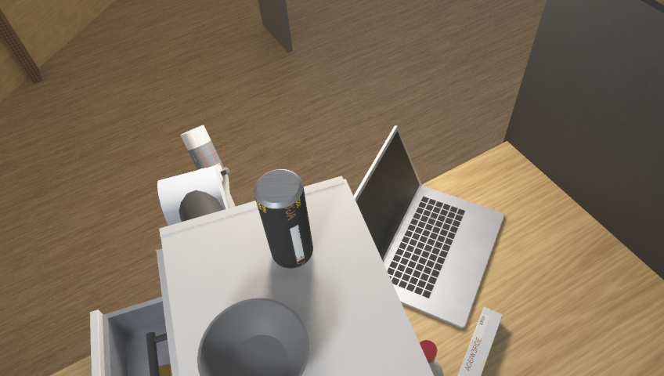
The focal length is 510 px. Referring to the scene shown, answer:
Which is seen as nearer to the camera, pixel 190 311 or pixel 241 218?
pixel 190 311

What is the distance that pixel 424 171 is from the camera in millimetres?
2572

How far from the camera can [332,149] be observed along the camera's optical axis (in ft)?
8.858

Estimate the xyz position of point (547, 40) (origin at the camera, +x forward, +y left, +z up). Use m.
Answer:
(1.138, -0.484, 0.331)

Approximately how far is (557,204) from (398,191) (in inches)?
16.18

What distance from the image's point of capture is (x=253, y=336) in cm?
57.2

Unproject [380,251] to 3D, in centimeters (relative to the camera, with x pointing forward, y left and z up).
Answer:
(118.0, -11.4, -14.6)

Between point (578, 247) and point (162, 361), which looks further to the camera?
point (578, 247)

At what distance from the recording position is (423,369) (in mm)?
543

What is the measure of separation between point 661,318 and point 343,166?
5.612 ft

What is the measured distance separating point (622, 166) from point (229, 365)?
0.957 m

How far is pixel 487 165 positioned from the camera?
4.505 ft

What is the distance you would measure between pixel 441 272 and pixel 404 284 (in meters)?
0.092

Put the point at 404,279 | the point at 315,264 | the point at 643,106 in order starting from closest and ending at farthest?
the point at 315,264, the point at 643,106, the point at 404,279

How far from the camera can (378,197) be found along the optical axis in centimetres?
115.7

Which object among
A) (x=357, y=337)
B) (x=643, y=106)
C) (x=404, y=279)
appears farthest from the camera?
(x=404, y=279)

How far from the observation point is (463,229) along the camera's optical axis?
1239 millimetres

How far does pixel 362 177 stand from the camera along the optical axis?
2.569 metres

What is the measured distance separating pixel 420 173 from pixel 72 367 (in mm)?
1842

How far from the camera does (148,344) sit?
632 mm

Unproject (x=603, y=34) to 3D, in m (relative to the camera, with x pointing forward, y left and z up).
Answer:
(1.007, -0.538, 0.303)

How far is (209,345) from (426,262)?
734 millimetres

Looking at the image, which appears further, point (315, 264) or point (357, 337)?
point (315, 264)
